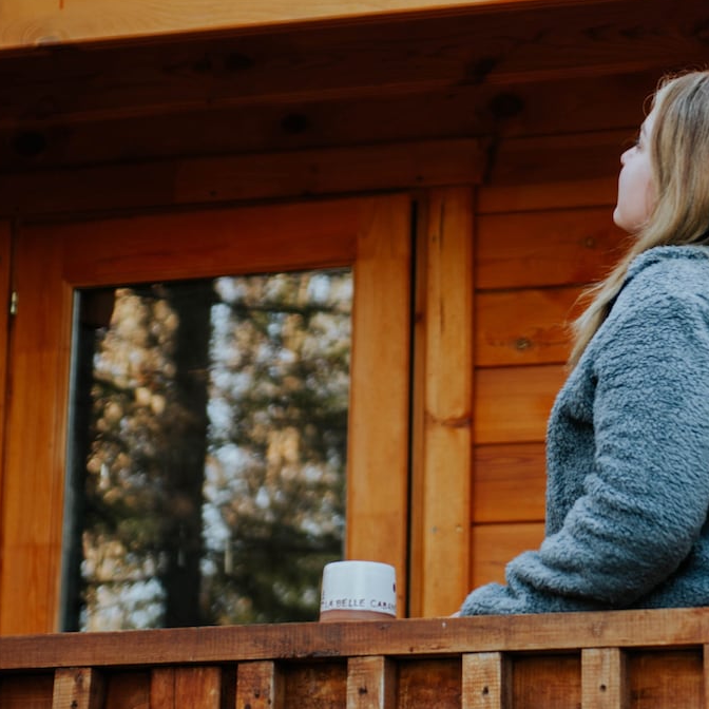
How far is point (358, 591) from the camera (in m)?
2.803
